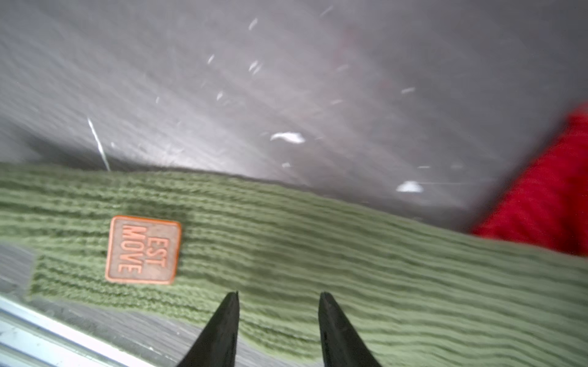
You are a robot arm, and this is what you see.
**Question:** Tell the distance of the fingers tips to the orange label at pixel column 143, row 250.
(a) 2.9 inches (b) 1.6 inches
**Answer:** (a) 2.9 inches

